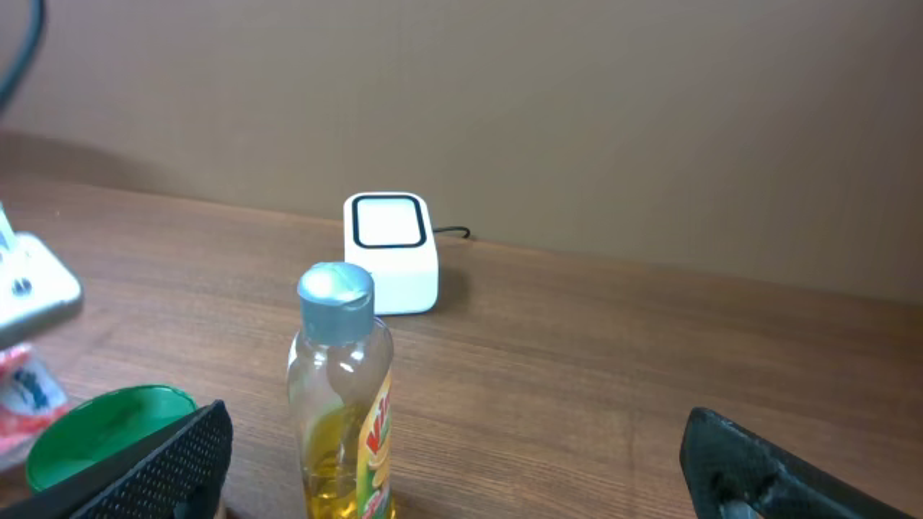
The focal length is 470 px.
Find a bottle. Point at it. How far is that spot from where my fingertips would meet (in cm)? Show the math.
Where the fingertips would meet: pixel (455, 430), depth ≈ 9.5 cm
Bottle: pixel (341, 353), depth ≈ 19.7 cm
Ahead = object depth − fingertip depth = 19.7 − 9.5 = 10.2 cm
Right of the fingertips ≈ -4.8 cm
Down from the fingertips ≈ 0.5 cm
Distance = √(ahead² + right² + down²) = √(10.2² + (-4.8)² + 0.5²) = 11.3 cm
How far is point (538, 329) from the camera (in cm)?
45.8
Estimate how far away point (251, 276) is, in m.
0.515
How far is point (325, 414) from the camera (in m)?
0.201
